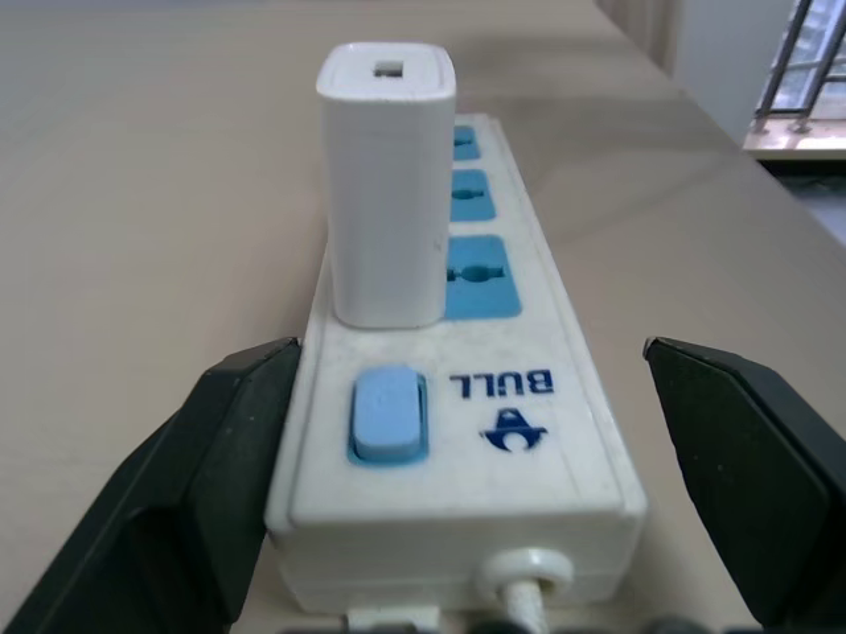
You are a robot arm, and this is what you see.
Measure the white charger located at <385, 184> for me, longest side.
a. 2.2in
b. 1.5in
a
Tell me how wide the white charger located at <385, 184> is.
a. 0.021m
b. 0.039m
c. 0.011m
a
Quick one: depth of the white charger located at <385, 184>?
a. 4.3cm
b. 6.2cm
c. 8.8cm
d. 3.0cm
c
